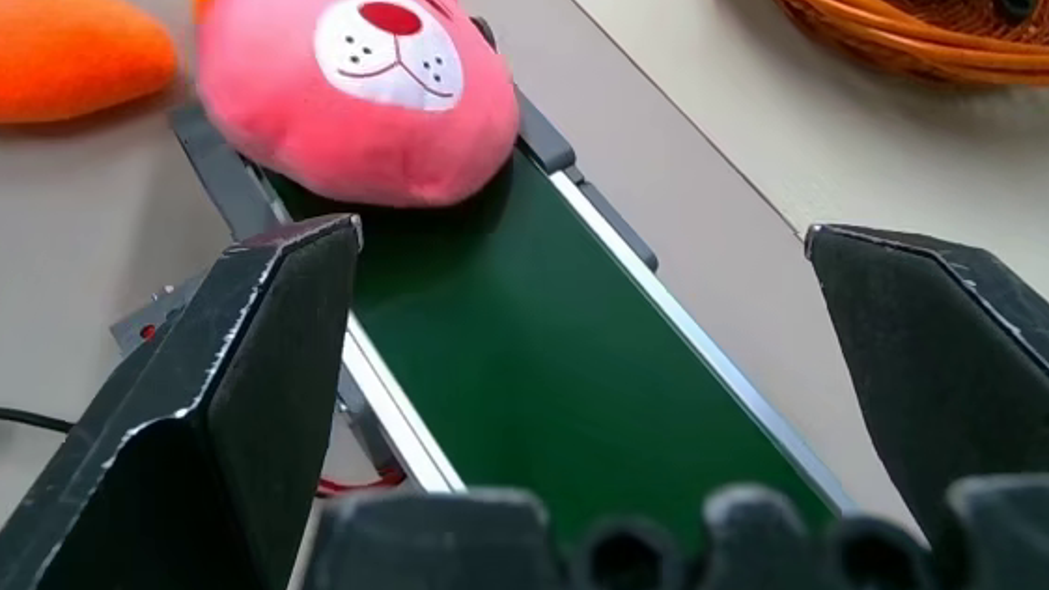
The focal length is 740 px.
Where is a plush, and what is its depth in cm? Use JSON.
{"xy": [353, 83], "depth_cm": 19.8}
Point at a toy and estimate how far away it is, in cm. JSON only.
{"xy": [43, 49], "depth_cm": 29.1}
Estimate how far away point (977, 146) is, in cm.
37.2
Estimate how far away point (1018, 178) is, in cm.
36.4
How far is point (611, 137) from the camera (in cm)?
35.3
